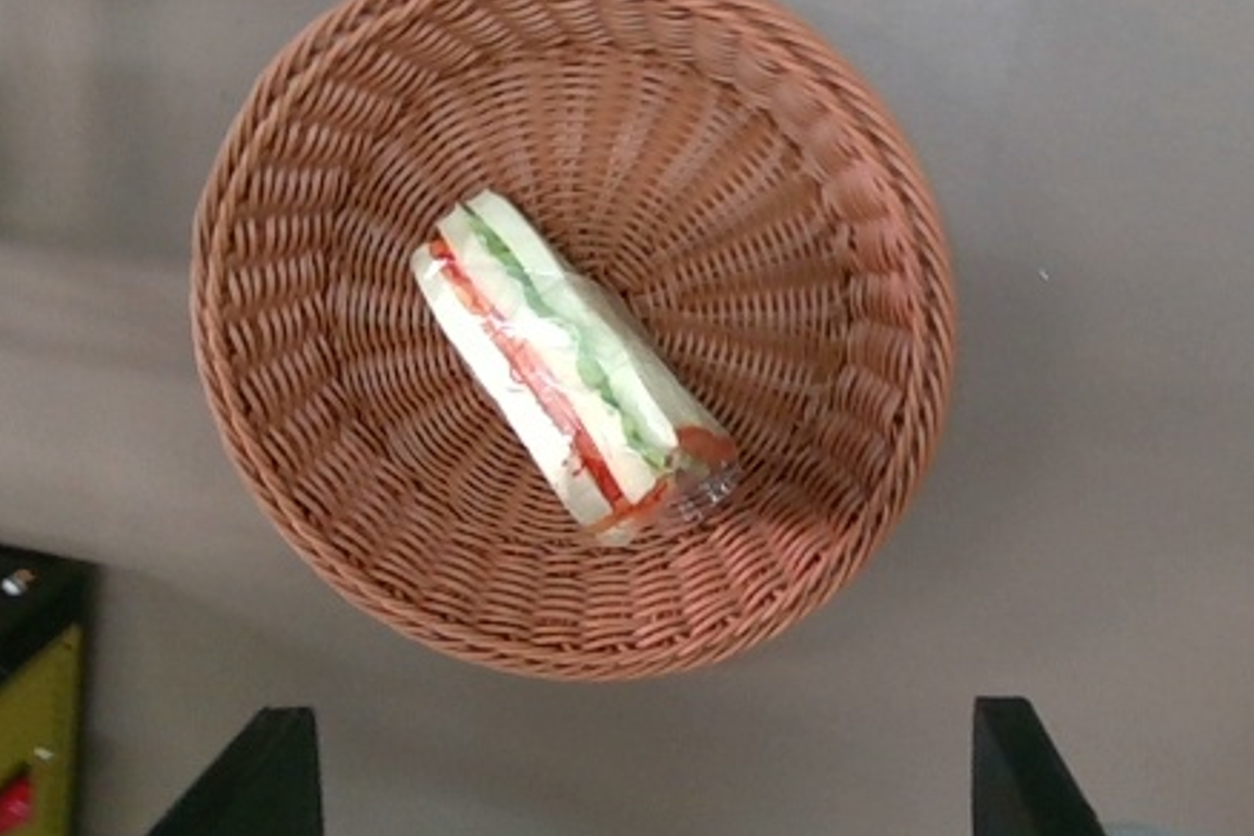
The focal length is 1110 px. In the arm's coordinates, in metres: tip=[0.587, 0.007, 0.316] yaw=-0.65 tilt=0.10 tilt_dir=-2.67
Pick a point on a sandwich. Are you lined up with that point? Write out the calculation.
Sandwich: at (634, 453)
Going straight down, the gripper lands at: (717, 254)
Error right in the picture ≈ -0.025 m
Error up in the picture ≈ -0.045 m
Picture right, in the arm's axes = (cos(yaw), sin(yaw)) = (cos(-0.65), sin(-0.65)) = (0.796, -0.605)
Picture up, in the arm's axes = (-sin(yaw), cos(yaw)) = (0.605, 0.796)
Move = error right · picture right + error up · picture up = -0.025 · (0.796, -0.605) + (-0.045) · (0.605, 0.796) = (-0.047, -0.021) m
Goal = tip + move = (0.587, 0.007) + (-0.047, -0.021) = (0.540, -0.014) m
Length of the move = √((-0.047)² + (-0.021)²) = 0.051 m
Lined up (within 0.02 m)? 0.051 ≥ 0.02, so no
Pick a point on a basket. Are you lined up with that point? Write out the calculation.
Basket: at (691, 144)
Going straight down, the gripper lands at: (717, 254)
Error right in the picture ≈ -0.010 m
Error up in the picture ≈ 0.045 m
Picture right, in the arm's axes = (cos(yaw), sin(yaw)) = (cos(-0.65), sin(-0.65)) = (0.796, -0.605)
Picture up, in the arm's axes = (-sin(yaw), cos(yaw)) = (0.605, 0.796)
Move = error right · picture right + error up · picture up = -0.010 · (0.796, -0.605) + 0.045 · (0.605, 0.796) = (0.019, 0.042) m
Goal = tip + move = (0.587, 0.007) + (0.019, 0.042) = (0.606, 0.049) m
Length of the move = √(0.019² + 0.042²) = 0.046 m
Lined up (within 0.02 m)? 0.046 ≥ 0.02, so no
